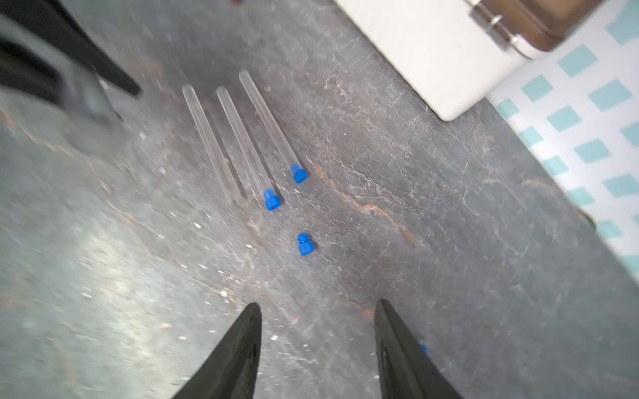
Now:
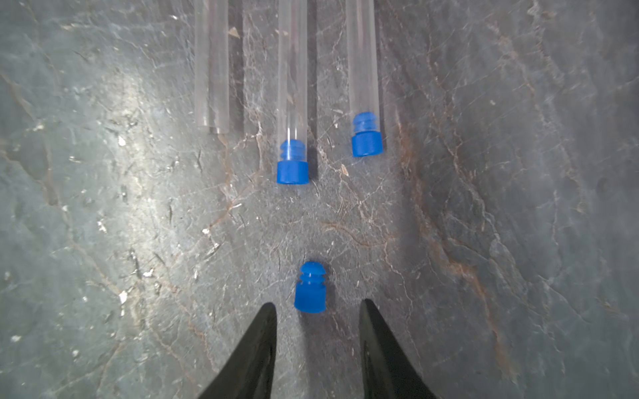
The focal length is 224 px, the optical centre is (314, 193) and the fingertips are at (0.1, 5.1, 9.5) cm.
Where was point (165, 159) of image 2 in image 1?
[219, 223]
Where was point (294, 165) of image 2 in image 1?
[272, 198]
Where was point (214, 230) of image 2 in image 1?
[252, 244]
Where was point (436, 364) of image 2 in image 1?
[381, 255]
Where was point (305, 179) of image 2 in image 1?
[280, 202]
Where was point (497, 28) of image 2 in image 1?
[331, 106]
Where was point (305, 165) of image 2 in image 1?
[277, 197]
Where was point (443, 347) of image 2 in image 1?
[380, 245]
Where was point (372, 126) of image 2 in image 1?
[298, 168]
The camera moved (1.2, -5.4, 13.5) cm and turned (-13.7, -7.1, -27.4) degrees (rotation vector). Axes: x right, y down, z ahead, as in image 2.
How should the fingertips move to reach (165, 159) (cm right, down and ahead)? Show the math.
Match in image 1: (219, 223)
Lens distortion: small
Without the rotation = (219, 223) rotated by (13.7, 7.1, 27.4) degrees = (257, 131)
Parallax in x = 257 - 165 = 92 px
Pixels from centre = 257 - 314 = -57 px
Depth = (focal length · move right - pixels from centre · move ahead) / parallax = (224 · 1.2 - (-57) · 13.5) / 92 = (268.8 - (-769.5)) / 92 = 1038.3 / 92 = 11.3 cm
Right of the camera = (x - centre x) · depth / focal length = (165 - 314) · 11.3 / 224 = -7.5 cm
Down from the camera = (y - centre y) · depth / focal length = (159 - 193) · 11.3 / 224 = -1.7 cm
From the fingertips = (right, down, depth) - fingertips = (-7.5, -1.7, 11.3) - (0.1, 5.1, 9.5) = (-7.6, -6.8, 1.8) cm
Would closing now pinch that exact spot? no
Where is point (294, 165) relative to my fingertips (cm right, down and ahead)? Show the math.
Match in image 1: (272, 198)
Lens distortion: small
Without the rotation = (272, 198) rotated by (13.7, 7.1, 27.4) degrees = (314, 132)
Parallax in y = 132 - 165 = -33 px
Pixels from centre = 132 - 193 = -61 px
Depth = (focal length · move down - pixels from centre · move ahead) / parallax = (224 · (-5.4) - (-61) · 13.5) / (-33) = (-1209.6 - (-823.5)) / (-33) = -386.1 / (-33) = 11.7 cm
Right of the camera = (x - centre x) · depth / focal length = (294 - 314) · 11.7 / 224 = -1.0 cm
Down from the camera = (y - centre y) · depth / focal length = (165 - 193) · 11.7 / 224 = -1.5 cm
From the fingertips = (right, down, depth) - fingertips = (-1.0, -1.5, 11.7) - (0.1, 5.1, 9.5) = (-1.1, -6.6, 2.2) cm
Would closing now pinch that exact spot? no
